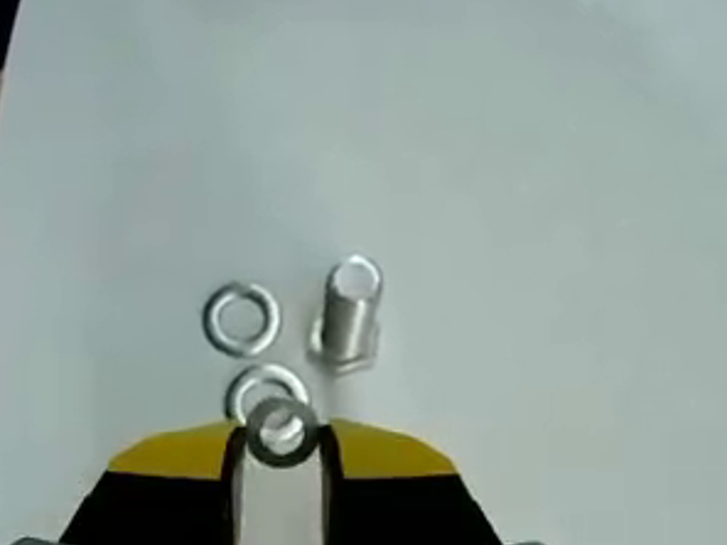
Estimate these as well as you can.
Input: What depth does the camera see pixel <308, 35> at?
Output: Roughly 32.7cm from the viewpoint.
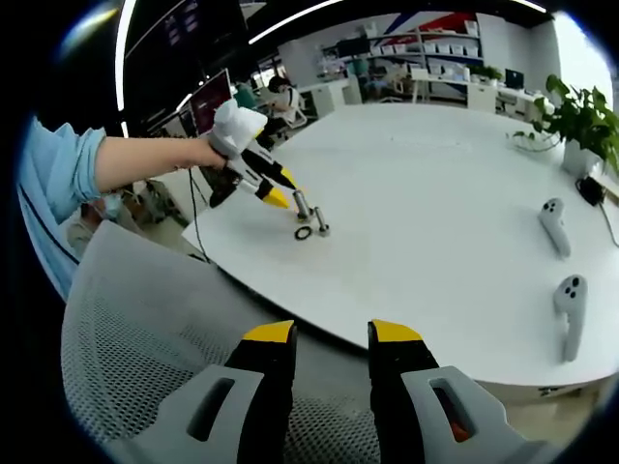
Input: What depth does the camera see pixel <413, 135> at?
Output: Roughly 58.9cm from the viewpoint.
